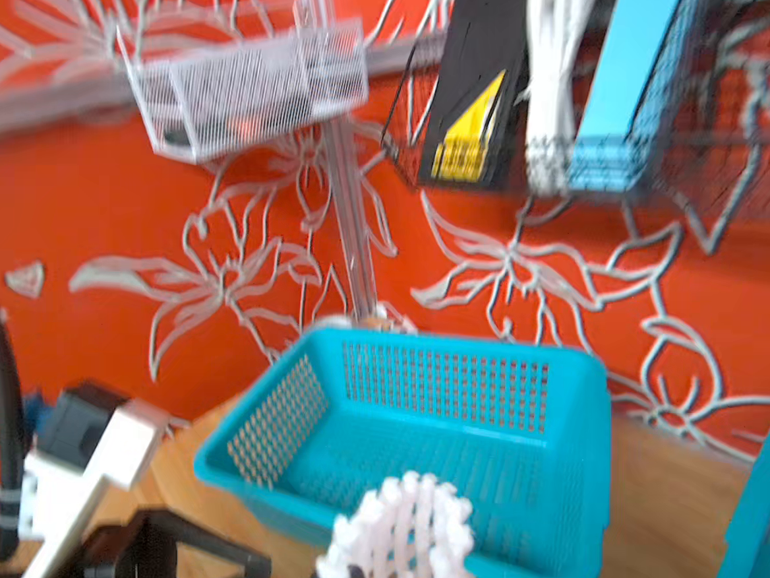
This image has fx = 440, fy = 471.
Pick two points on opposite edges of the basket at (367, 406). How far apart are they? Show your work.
Actual span ≈ 36.2 cm
Edge pixels: (261, 379), (608, 509)
Span in pixels = √((608 - 261)² + (509 - 379)²) = 371 px
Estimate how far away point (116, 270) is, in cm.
59.6
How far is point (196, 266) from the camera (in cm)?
66.3
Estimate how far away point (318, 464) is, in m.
0.549
